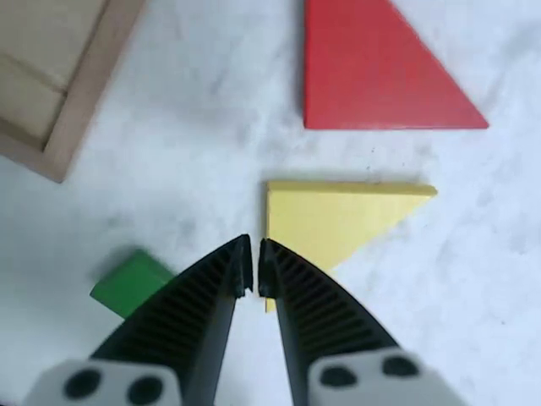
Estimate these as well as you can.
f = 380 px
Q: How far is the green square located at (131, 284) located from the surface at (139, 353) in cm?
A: approx. 9.5 centimeters
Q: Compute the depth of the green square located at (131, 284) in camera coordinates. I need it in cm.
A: approx. 17.0 centimeters
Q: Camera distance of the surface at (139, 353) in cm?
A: approx. 8.2 centimeters
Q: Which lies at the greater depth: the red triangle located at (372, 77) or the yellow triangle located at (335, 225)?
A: the yellow triangle
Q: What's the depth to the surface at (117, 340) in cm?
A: approx. 8.5 centimeters
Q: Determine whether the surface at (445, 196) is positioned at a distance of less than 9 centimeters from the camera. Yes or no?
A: no
